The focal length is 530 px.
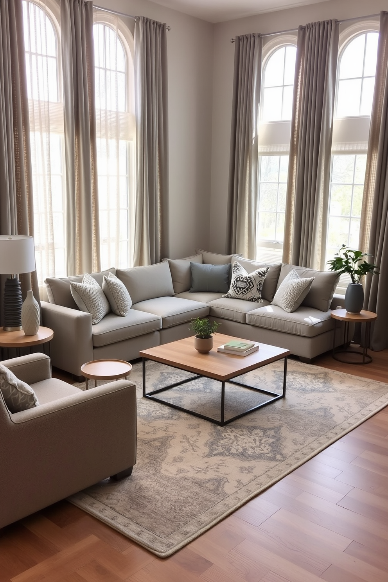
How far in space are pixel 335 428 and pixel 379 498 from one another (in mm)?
947

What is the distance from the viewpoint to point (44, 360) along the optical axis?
371 cm

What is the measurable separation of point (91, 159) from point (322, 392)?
3451 millimetres

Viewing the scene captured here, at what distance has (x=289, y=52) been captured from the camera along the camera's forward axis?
6590 millimetres

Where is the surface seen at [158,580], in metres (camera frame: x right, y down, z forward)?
(-0.17, 1.37, 2.50)

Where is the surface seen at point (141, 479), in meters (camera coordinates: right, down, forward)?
(-0.33, 1.19, 3.35)

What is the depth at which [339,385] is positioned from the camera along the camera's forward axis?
505 cm

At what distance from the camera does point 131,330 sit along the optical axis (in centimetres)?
528

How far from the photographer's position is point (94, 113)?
5.70m

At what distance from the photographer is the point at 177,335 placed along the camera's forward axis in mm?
5910

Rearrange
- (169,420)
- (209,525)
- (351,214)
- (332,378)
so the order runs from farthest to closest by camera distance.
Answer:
1. (351,214)
2. (332,378)
3. (169,420)
4. (209,525)

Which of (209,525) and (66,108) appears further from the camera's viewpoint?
(66,108)

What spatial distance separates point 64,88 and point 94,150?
2.29 ft

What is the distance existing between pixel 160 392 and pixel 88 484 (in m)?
1.78

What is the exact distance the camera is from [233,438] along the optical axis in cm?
394

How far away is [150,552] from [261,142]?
547cm

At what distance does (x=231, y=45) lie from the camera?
7.05 meters

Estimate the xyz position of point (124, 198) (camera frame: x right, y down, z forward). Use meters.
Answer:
(-0.83, -1.11, 6.36)

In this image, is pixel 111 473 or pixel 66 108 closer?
pixel 111 473

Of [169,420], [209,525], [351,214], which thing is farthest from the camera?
[351,214]

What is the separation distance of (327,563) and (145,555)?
0.91 metres

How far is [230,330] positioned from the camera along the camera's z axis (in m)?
6.13

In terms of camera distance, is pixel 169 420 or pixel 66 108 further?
pixel 66 108
